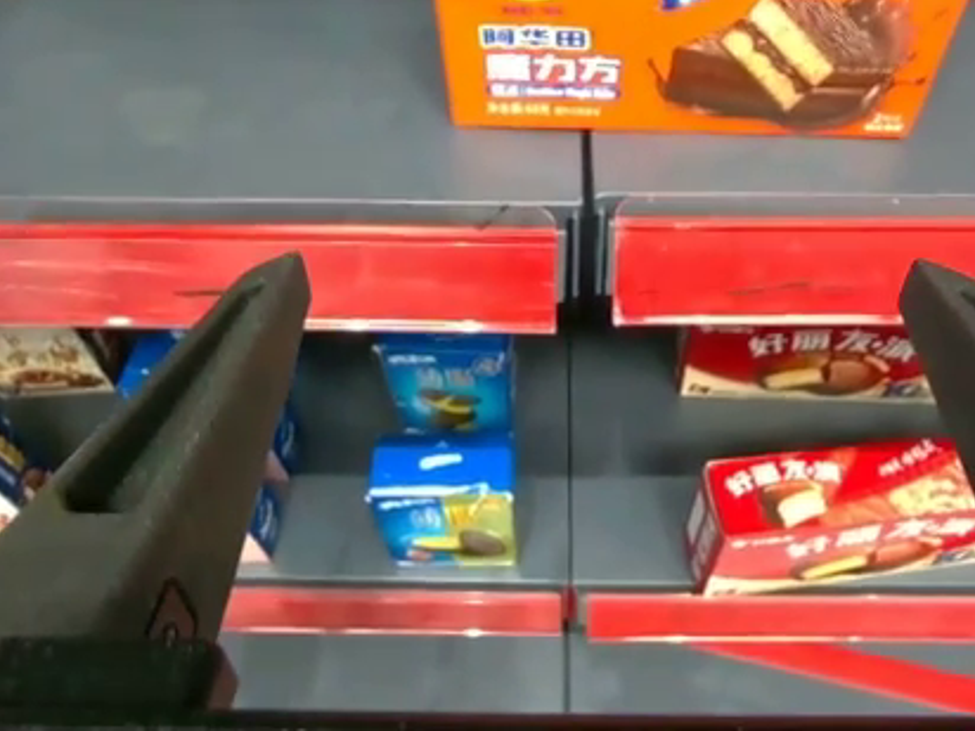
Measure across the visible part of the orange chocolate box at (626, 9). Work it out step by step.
True span ≈ 18.9 cm
Endpoints: (436, 9), (966, 9)
Span in the image = 966 − 436 = 530 px
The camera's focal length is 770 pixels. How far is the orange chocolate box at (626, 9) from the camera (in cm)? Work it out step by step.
Depth = focal length × true span / span in the image = 770 × 18.9 / 530 = 27.5 cm
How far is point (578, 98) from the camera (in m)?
0.307
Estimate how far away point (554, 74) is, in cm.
29.9
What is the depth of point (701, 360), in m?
0.664
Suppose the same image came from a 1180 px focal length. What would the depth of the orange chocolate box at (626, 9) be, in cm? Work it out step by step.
Depth = focal length × true span / span in the image = 1180 × 18.9 / 530 = 42.1 cm
